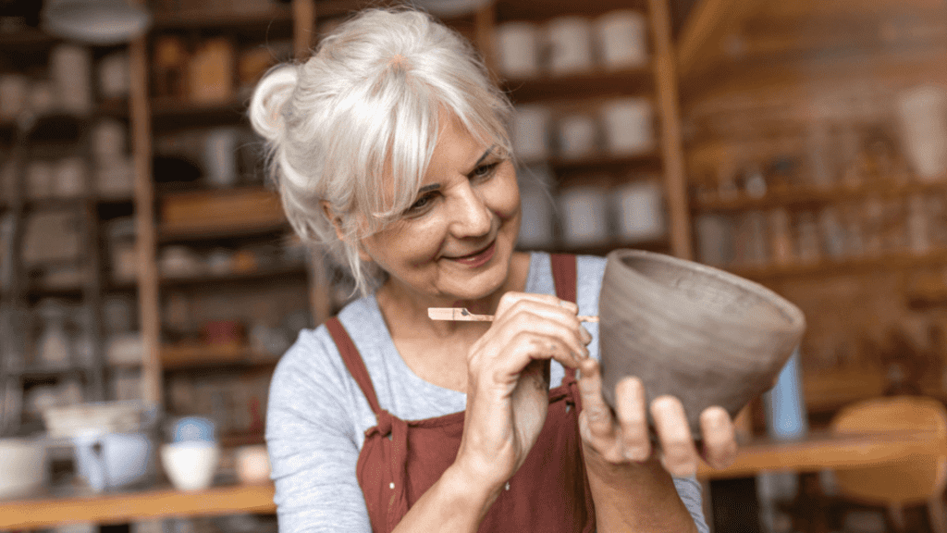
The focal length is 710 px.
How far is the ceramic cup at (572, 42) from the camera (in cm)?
332.6
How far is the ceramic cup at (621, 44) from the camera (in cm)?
329.7
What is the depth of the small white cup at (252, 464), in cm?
158.5
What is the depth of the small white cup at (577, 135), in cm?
332.4
